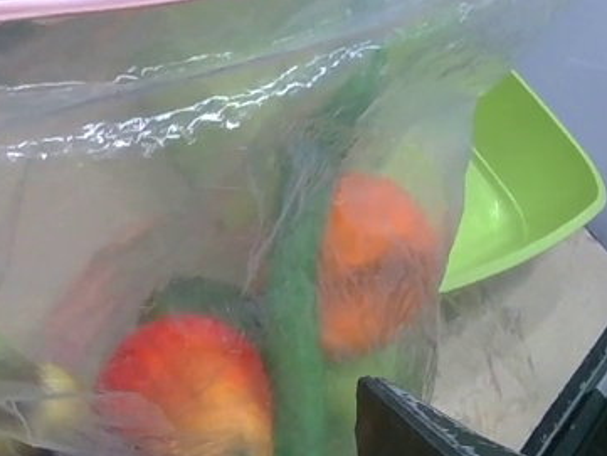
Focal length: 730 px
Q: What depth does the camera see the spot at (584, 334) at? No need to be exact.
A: Around 63 cm.
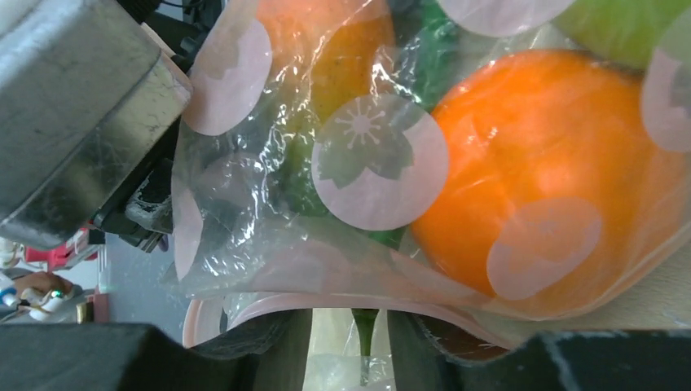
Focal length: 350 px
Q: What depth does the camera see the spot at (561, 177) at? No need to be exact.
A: Around 7 cm.
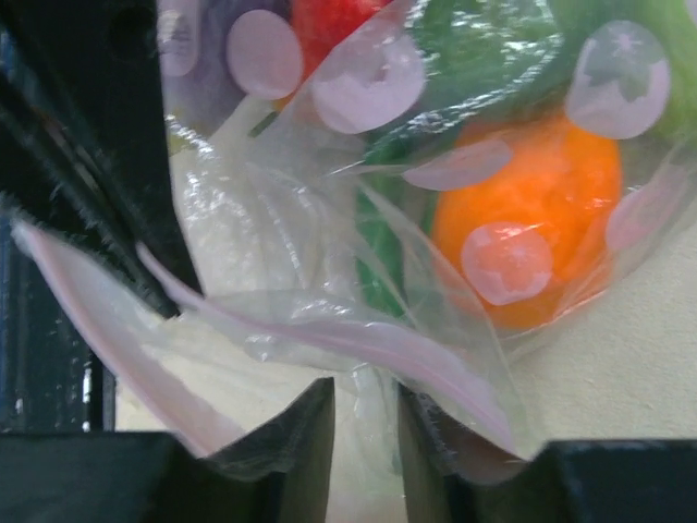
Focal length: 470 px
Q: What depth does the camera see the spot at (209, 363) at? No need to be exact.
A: Around 24 cm.
